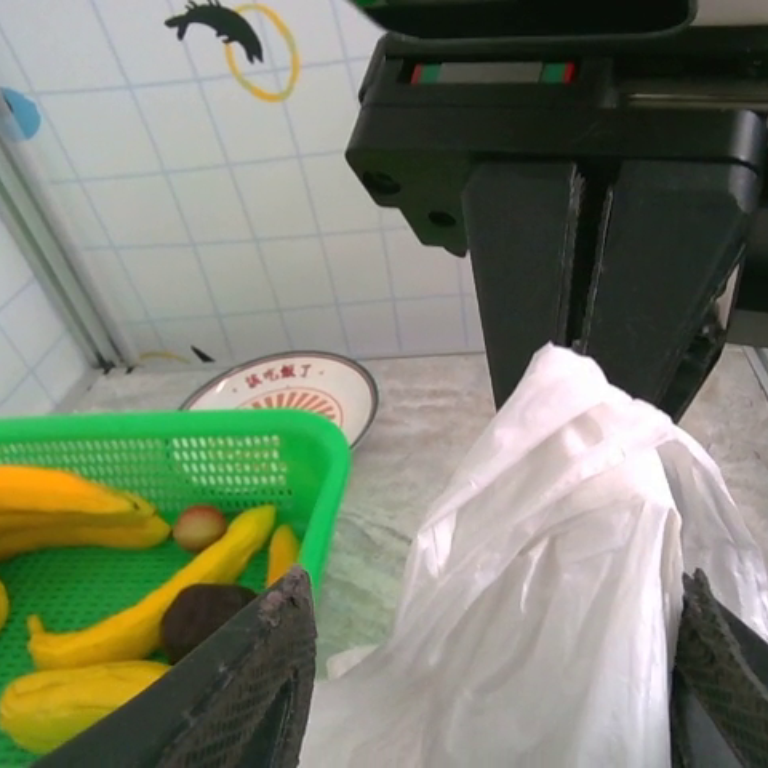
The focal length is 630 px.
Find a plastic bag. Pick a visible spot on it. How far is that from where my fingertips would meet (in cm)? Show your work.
Where the fingertips would meet: at (478, 603), depth ≈ 9.6 cm
Plastic bag: at (527, 655), depth ≈ 7.6 cm
Ahead = object depth - fingertip depth = 7.6 - 9.6 = -2.0 cm
Right of the fingertips ≈ 0.6 cm
Down from the fingertips ≈ 0.0 cm
Distance = sqrt(ahead^2 + right^2 + down^2) = sqrt((-2.0)^2 + 0.6^2 + 0.0^2) = 2.1 cm
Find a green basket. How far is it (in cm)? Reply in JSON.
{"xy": [232, 460], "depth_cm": 48.5}
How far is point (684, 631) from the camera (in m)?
0.078
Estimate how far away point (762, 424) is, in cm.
54.8
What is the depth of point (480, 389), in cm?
62.5
